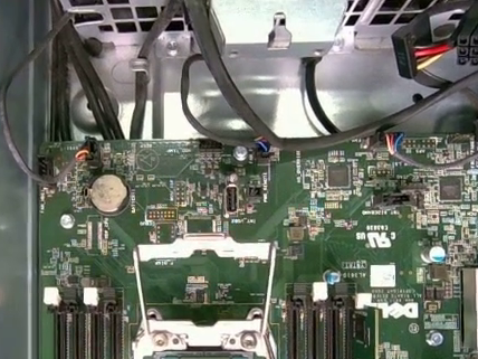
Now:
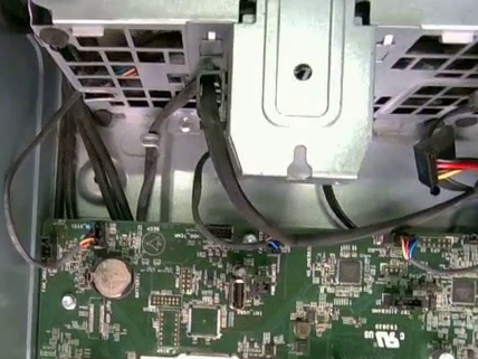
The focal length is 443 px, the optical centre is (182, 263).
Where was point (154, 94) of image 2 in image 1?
[141, 13]
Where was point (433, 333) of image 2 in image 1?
[423, 231]
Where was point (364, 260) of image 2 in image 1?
[352, 164]
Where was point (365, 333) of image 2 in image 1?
[357, 235]
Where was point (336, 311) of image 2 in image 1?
[328, 215]
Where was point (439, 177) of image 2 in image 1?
[418, 66]
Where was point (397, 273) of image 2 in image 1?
[384, 175]
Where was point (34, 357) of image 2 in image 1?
[35, 277]
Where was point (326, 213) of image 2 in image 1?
[314, 127]
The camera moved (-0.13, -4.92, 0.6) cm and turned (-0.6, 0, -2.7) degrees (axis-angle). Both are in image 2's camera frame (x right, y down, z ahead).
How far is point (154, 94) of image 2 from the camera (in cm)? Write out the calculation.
Same point in image 1: (141, 13)
Lens distortion: small
Corrected for the turn = (141, 13) rotated by (0.6, 0, 2.7) degrees = (153, 5)
Disparity in y = 5 − 94 = -89 px
Pixels from centre = 5 − 263 = -258 px
Depth = (focal length × move down − pixels from centre × move ahead) ÷ disparity = (443 × (-4.92) − (-258) × 0.6) ÷ (-89) = (-2179.56 − (-154.8)) ÷ (-89) = -2024.76 ÷ (-89) = 22.8 cm
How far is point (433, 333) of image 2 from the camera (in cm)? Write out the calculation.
Same point in image 1: (423, 231)
Lens distortion: small
Corrected for the turn = (423, 231) rotated by (0.6, 0, 2.7) degrees = (425, 238)
Disparity in y = 238 − 333 = -95 px
Pixels from centre = 238 − 263 = -25 px
Depth = (focal length × move down − pixels from centre × move ahead) ÷ disparity = (443 × (-4.92) − (-25) × 0.6) ÷ (-95) = (-2179.56 − (-15)) ÷ (-95) = -2164.56 ÷ (-95) = 22.8 cm
